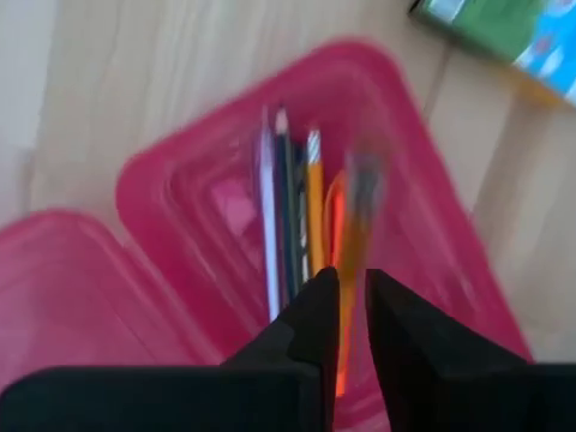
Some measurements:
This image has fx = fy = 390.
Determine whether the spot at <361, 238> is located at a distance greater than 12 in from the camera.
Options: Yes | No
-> No
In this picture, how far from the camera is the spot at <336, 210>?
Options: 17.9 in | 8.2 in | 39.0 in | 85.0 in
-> 8.2 in
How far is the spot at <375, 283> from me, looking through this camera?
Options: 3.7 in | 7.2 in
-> 3.7 in
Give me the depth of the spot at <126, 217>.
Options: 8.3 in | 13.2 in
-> 8.3 in
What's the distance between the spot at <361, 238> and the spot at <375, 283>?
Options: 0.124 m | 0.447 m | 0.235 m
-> 0.124 m
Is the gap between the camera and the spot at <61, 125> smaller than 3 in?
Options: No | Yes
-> No
